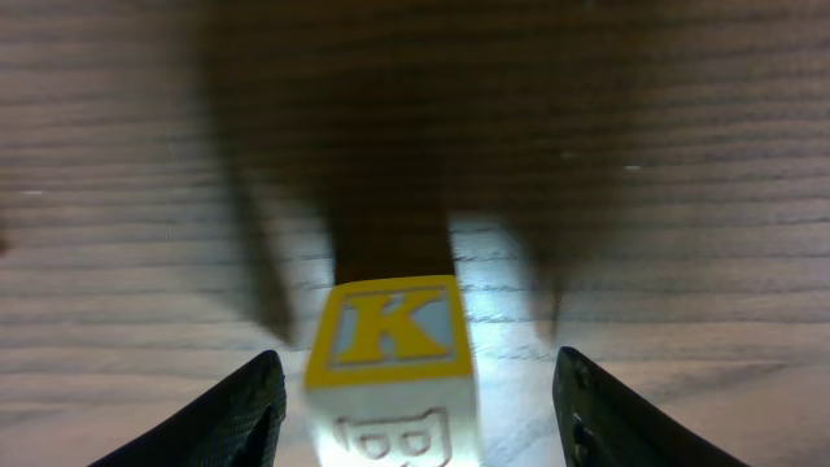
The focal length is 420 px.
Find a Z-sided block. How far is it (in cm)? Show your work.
Pixel: (391, 383)
Edge pixels: (304, 382), (472, 369)
Size in pixels = √((472 - 304)² + (382 - 369)²) = 169 px
True size ≈ 2.8 cm
Depth = focal length · true size / size in pixels = 420 · 2.8 / 169 = 7.0 cm
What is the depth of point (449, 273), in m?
0.097
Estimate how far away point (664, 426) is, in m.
0.062
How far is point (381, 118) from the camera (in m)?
0.081
